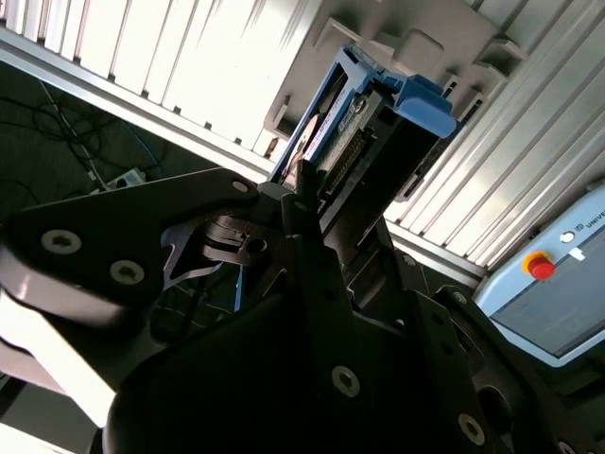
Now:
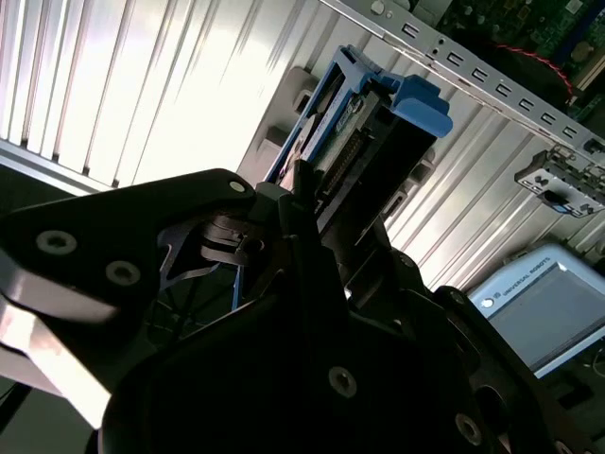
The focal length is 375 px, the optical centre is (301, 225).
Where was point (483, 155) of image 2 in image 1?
[576, 53]
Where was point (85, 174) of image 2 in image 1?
[111, 80]
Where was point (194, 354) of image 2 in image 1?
on the gripper
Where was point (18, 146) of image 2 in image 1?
[34, 42]
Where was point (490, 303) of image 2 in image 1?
[570, 237]
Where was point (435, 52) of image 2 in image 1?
out of view
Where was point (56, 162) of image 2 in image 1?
[77, 64]
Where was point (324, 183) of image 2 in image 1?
moved
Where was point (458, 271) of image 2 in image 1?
[532, 203]
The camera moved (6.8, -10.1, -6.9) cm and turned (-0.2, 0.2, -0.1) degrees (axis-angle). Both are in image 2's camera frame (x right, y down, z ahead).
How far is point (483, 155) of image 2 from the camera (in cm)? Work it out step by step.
Same point in image 1: (576, 53)
Lens distortion: small
With the camera's turn undone = (576, 53) rotated by (0.2, -0.2, 0.1) degrees = (575, 52)
Disparity in y = 52 − 155 = -103 px
Pixels from centre = 52 − 225 = -173 px
Depth = (focal length × move down − pixels from centre × move ahead) / disparity = (375 × (-10.1) − (-173) × (-6.9)) / (-103) = (-3787.5 − 1193.7) / (-103) = -4981.2 / (-103) = 48.4 cm
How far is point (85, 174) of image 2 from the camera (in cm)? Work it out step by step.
Same point in image 1: (111, 80)
Lens distortion: small
With the camera's turn undone = (111, 80) rotated by (0.2, -0.2, 0.1) degrees = (109, 78)
Disparity in y = 78 − 174 = -96 px
Pixels from centre = 78 − 225 = -147 px
Depth = (focal length × move down − pixels from centre × move ahead) / disparity = (375 × (-10.1) − (-147) × (-6.9)) / (-96) = (-3787.5 − 1014.3) / (-96) = -4801.8 / (-96) = 50.0 cm
